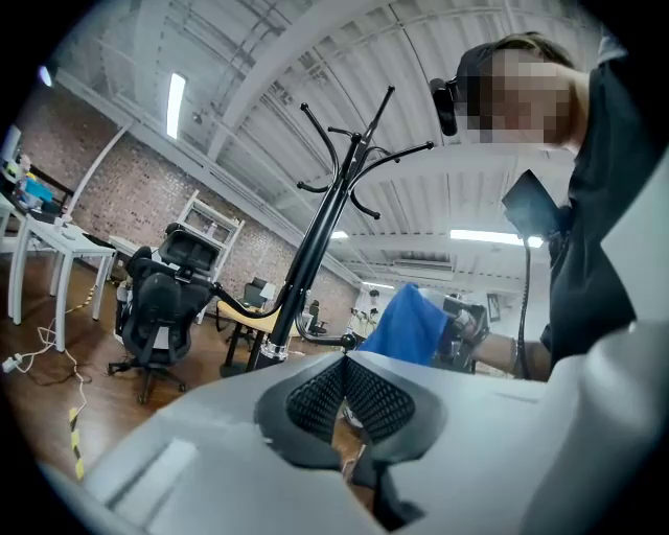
Tell me the distance from the viewpoint to the spot at pixel x=396, y=193. Approx. 216 cm
Could you check if the spot at pixel x=280, y=327 is closer to the camera than 49 cm? Write 1 for yes and 0 for no. 1
Let me know how far beyond the spot at pixel x=367, y=189 the spot at pixel x=285, y=250 sits along the viewing direction. Approx. 174 cm
camera to the spot at pixel x=203, y=349 distance pls Approx. 151 cm
depth of the spot at pixel x=339, y=136 Approx. 156 cm
